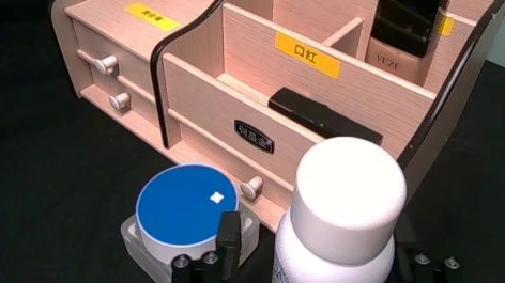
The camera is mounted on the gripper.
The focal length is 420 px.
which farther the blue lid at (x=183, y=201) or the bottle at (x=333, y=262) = The blue lid.
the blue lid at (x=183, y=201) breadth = 5.3 cm.
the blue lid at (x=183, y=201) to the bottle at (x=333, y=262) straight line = 11.7 cm.
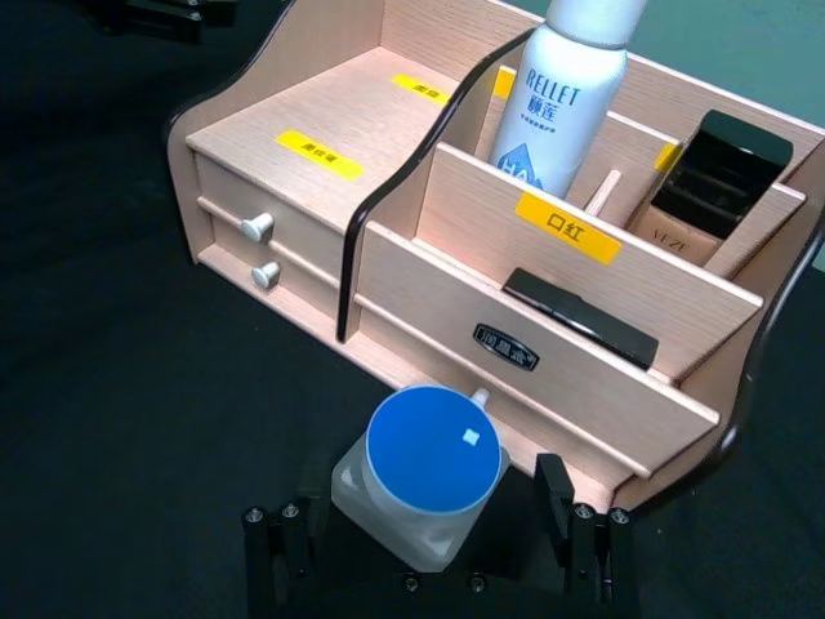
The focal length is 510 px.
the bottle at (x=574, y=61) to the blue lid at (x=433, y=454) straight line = 16.4 cm.
